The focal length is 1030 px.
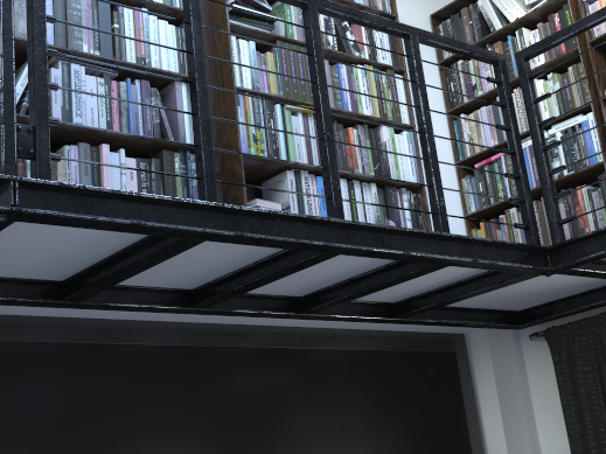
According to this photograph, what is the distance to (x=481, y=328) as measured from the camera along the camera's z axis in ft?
16.7

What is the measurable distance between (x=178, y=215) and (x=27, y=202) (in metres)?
0.46

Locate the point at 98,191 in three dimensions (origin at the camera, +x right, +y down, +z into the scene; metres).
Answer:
(-0.55, -0.09, 2.78)

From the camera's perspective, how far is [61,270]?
347 centimetres

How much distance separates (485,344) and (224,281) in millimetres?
1776

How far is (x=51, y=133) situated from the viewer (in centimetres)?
360

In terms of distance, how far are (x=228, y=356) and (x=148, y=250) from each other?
109 centimetres

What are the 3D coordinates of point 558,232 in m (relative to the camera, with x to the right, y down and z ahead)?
(0.99, 0.02, 4.00)

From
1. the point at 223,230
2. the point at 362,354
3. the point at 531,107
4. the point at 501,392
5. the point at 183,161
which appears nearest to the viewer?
the point at 223,230

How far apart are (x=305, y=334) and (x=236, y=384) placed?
44 cm

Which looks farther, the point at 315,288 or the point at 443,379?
the point at 443,379

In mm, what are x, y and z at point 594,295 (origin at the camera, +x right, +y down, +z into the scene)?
(1374, 323, 4874)

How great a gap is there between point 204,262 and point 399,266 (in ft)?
2.53

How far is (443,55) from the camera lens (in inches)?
217

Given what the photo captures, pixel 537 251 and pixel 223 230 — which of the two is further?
pixel 537 251

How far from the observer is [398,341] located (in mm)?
4853

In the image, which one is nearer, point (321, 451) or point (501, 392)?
point (321, 451)

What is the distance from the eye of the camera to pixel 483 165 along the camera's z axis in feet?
17.0

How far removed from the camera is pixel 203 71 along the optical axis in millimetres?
3157

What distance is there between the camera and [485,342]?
5.11 meters

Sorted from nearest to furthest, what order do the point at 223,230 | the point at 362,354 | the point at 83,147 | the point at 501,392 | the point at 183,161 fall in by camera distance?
the point at 223,230 < the point at 83,147 < the point at 183,161 < the point at 362,354 < the point at 501,392

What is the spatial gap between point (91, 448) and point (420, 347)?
1.80 meters

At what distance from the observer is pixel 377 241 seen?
345cm
